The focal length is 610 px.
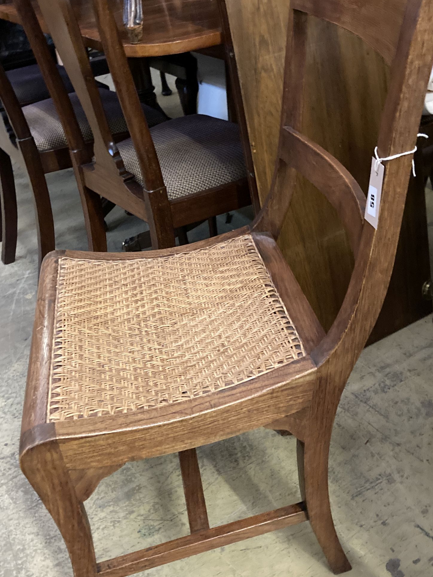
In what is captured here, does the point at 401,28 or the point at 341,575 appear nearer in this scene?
the point at 401,28

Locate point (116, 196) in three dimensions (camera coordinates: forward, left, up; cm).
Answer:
(155, 25, 23)

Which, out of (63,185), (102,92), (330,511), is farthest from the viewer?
(63,185)

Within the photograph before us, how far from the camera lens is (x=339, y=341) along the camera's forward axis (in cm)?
82

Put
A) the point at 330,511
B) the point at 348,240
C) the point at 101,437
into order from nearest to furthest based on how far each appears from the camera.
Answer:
the point at 101,437
the point at 330,511
the point at 348,240

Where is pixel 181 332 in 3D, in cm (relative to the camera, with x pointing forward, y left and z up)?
(99, 6, -7)

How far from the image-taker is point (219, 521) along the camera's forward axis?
4.10 ft

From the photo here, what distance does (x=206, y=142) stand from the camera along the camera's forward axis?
5.01ft

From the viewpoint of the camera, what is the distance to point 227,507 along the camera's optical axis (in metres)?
1.27

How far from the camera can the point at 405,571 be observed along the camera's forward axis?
1.09m

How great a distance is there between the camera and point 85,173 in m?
1.66

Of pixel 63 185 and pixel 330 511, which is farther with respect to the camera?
pixel 63 185

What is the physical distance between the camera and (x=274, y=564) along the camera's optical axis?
45.0 inches

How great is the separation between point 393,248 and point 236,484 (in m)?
0.75

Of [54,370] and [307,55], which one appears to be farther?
[307,55]

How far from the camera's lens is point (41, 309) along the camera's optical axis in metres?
1.04

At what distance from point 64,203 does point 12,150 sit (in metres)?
0.76

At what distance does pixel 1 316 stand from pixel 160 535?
1.09 meters

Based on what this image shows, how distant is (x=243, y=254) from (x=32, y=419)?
1.69 ft

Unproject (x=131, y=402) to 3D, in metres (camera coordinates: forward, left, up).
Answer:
(0.85, 0.12, -0.16)

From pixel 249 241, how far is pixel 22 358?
3.13ft

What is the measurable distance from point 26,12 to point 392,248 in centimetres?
122

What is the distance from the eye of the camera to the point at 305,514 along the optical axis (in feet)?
3.36
